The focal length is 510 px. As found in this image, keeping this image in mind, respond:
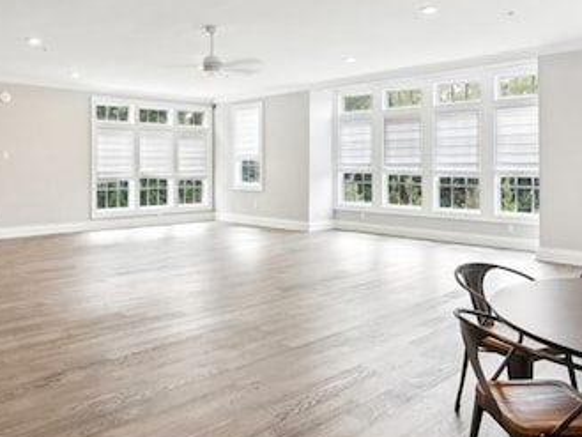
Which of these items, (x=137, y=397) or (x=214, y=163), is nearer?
(x=137, y=397)

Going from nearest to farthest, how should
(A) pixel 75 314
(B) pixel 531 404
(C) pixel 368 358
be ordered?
1. (B) pixel 531 404
2. (C) pixel 368 358
3. (A) pixel 75 314

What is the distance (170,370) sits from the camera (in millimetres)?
3402

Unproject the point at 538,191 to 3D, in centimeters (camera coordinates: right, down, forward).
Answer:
(352, -42, 745)

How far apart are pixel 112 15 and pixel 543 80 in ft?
18.3

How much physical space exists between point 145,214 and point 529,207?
728 centimetres

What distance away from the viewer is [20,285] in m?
5.55

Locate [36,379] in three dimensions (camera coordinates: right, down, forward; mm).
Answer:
(-1574, 972, 3229)

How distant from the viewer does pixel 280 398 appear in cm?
303

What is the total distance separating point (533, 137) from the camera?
24.8 ft

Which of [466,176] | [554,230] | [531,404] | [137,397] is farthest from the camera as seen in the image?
[466,176]

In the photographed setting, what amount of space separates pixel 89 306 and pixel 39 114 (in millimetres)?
5749

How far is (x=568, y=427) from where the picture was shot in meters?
1.88

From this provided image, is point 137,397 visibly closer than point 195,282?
Yes

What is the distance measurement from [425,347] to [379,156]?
6.03 metres

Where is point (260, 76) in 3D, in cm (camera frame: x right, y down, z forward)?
(-55, -259, 900)

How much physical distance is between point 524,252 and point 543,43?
2.96 meters

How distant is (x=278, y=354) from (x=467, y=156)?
5809 mm

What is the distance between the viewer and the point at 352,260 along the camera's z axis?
7.02 meters

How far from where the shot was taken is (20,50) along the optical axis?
21.6 ft

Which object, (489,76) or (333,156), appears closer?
(489,76)

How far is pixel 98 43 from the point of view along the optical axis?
6.25 meters

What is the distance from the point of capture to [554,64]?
671 cm
